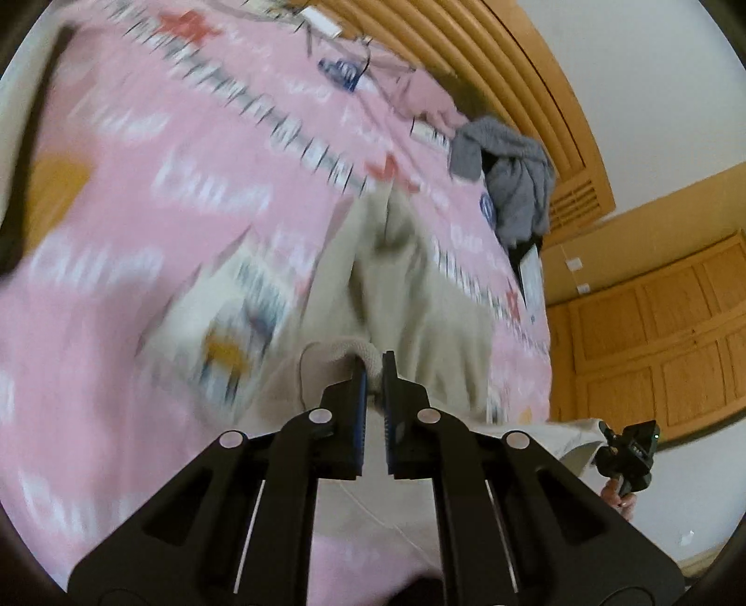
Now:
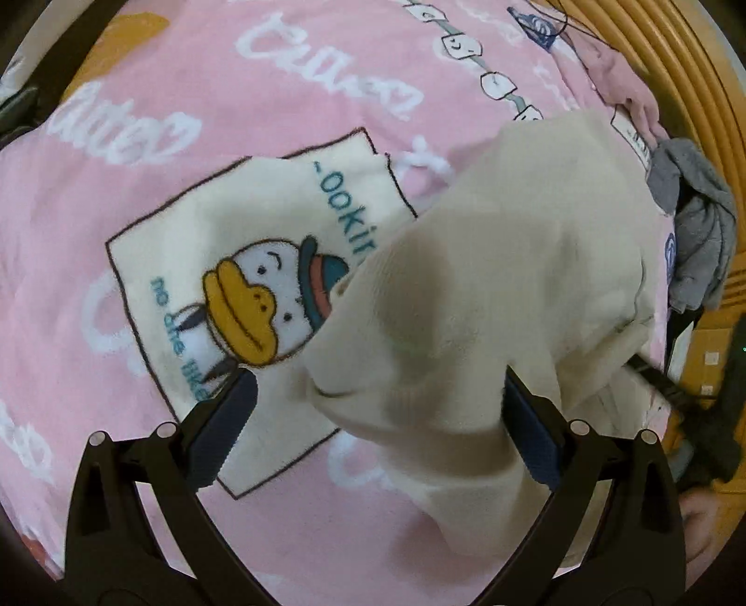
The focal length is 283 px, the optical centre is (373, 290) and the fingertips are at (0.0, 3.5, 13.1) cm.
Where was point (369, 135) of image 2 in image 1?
[255, 228]
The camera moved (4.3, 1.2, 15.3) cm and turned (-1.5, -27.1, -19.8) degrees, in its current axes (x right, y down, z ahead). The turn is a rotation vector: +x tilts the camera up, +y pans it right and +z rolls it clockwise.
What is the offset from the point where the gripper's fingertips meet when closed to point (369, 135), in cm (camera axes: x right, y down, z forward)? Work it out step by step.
In image 1: (255, 228)
Lens distortion: too large to triangulate
Depth ≈ 17.2 cm
Right of the camera ≈ -0.2 cm
Down from the camera ≈ -10.5 cm
Offset = (right, down, depth) - fingertips = (-0.2, -10.5, 17.2) - (0.0, 3.5, 13.1) = (-0.2, -14.0, 4.1) cm
Between the fingers? no
